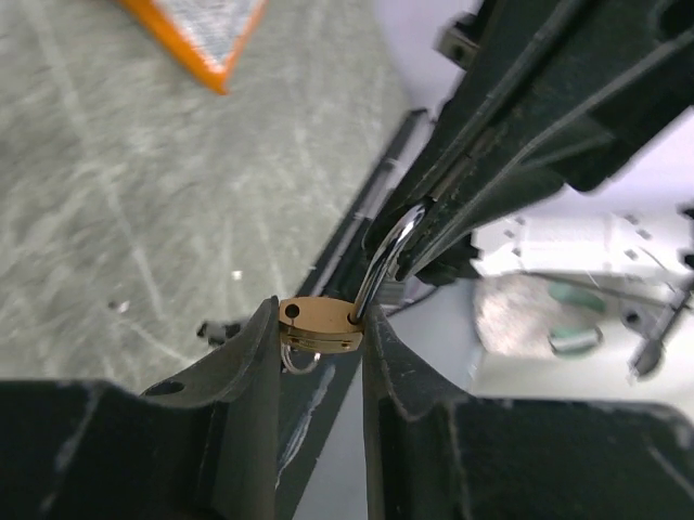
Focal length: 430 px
front-most of the point at <392, 217>, the point at <103, 220>: the point at <392, 217>
the point at <407, 380>–the point at <334, 301> distance: 69 mm
measured depth of the point at <334, 301>: 149 mm
range to the point at <436, 251>: 117 mm
the point at <652, 83> vs the point at <651, 38> closest: the point at <651, 38>
depth at the point at <407, 380>: 82 mm
3D dist the point at <651, 38> to the point at <392, 217>: 65 mm
